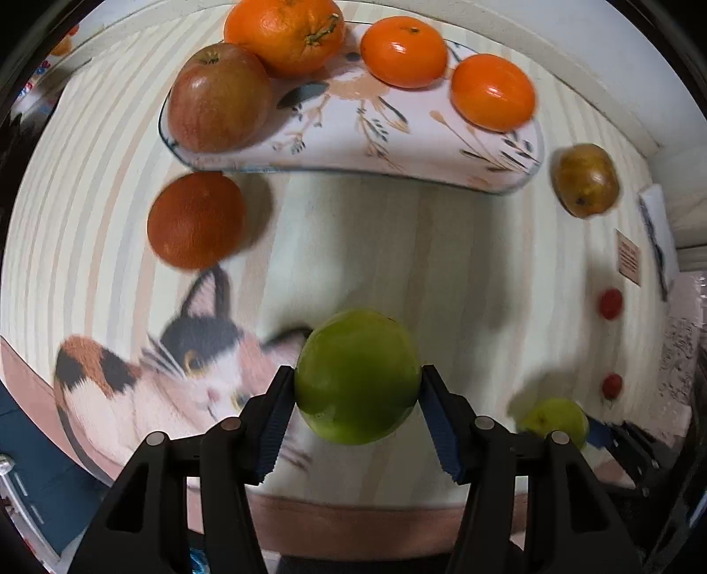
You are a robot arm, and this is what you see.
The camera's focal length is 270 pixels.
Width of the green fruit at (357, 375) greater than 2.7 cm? yes
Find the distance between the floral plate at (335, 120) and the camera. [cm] 14.7 cm
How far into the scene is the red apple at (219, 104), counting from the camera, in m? 0.093 m
